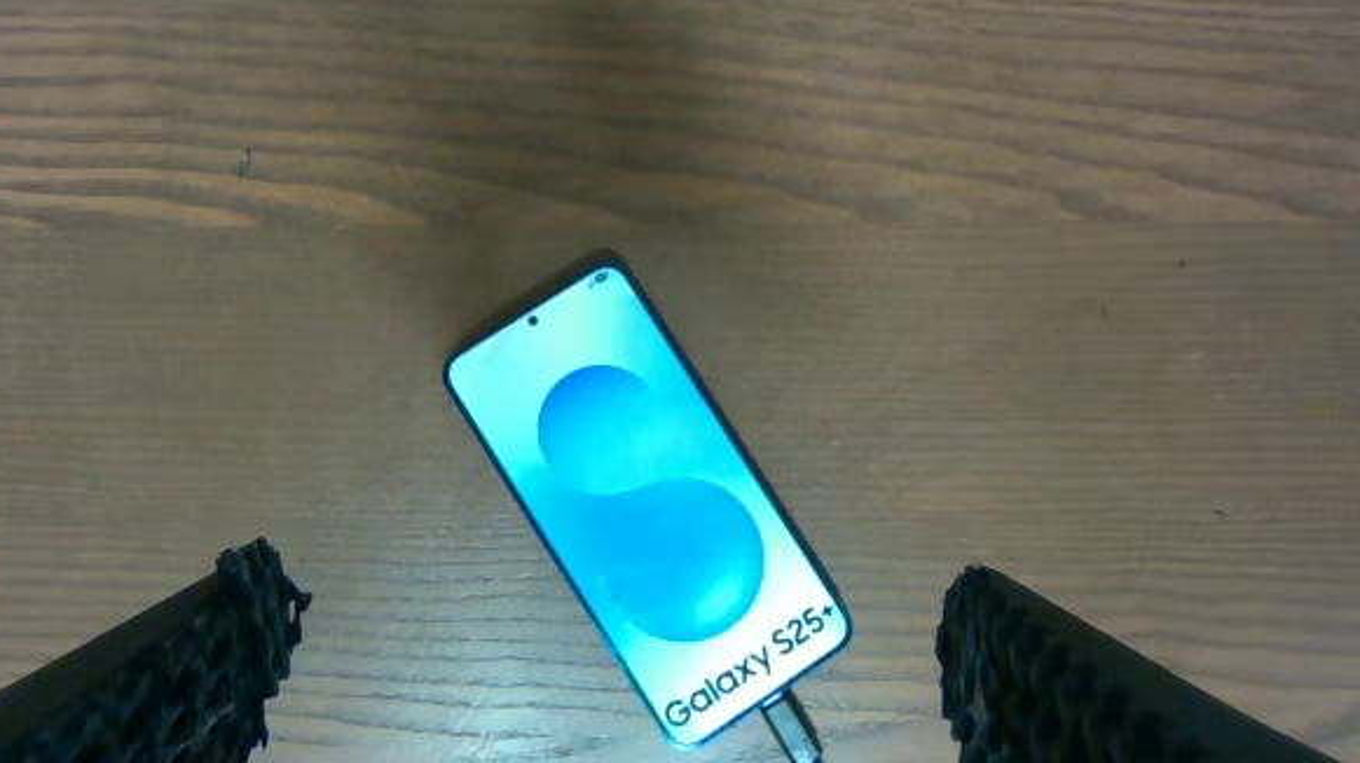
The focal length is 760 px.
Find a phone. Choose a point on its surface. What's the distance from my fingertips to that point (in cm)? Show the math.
Where the fingertips would meet: pixel (609, 611), depth ≈ 9.5 cm
Phone: pixel (665, 530), depth ≈ 25.9 cm
Ahead = object depth - fingertip depth = 25.9 - 9.5 = 16.4 cm
Right of the fingertips ≈ 1.7 cm
Down from the fingertips ≈ 3.0 cm
Distance = sqrt(ahead^2 + right^2 + down^2) = sqrt(16.4^2 + 1.7^2 + 3.0^2) = 16.8 cm
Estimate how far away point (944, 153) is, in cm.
29.1
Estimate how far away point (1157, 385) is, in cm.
28.5
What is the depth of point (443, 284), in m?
0.274
